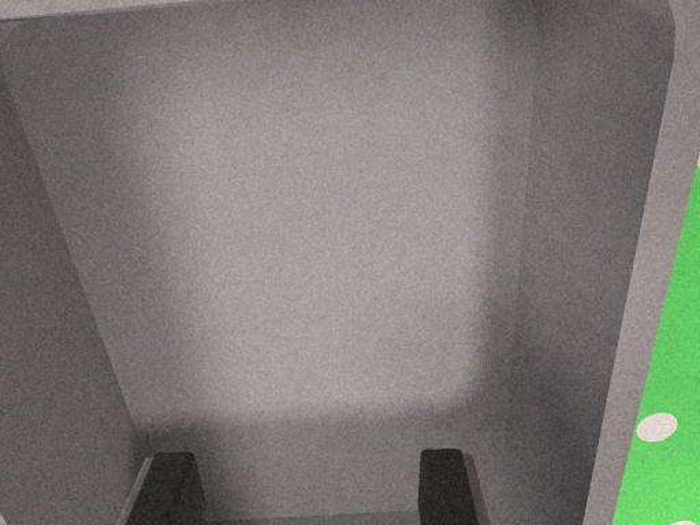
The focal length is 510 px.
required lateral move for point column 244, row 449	left
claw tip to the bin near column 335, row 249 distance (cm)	8
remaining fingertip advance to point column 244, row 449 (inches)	3
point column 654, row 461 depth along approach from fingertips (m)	0.08
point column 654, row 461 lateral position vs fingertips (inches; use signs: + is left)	-5
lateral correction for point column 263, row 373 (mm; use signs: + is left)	+23
